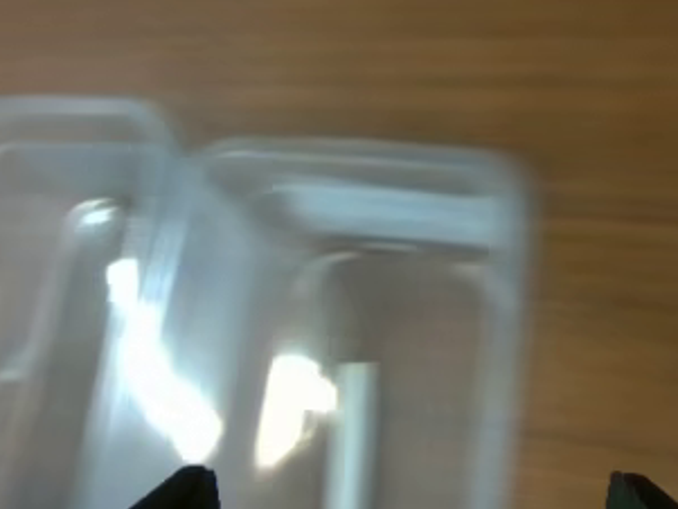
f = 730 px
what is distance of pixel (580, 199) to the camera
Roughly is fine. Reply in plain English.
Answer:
The picture puts pixel (580, 199) at a depth of 33 cm.
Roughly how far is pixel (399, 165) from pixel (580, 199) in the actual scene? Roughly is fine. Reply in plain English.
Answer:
Pixel (399, 165) and pixel (580, 199) are 12 cm apart.
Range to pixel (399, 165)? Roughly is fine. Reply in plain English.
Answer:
The camera sees pixel (399, 165) at a depth of 25 cm.
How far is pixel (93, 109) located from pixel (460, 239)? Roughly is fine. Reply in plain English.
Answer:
In the real scene, pixel (93, 109) and pixel (460, 239) are separated by 24 cm, point to point.
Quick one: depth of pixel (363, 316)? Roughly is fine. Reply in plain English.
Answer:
The distance from the camera to pixel (363, 316) is 35 cm.
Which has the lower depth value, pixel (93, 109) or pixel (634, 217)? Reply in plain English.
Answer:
Of the two, pixel (93, 109) and pixel (634, 217), the one nearest the camera is pixel (634, 217).
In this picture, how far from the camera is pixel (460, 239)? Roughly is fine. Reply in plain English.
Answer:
The distance between the lens and pixel (460, 239) is 32 cm.
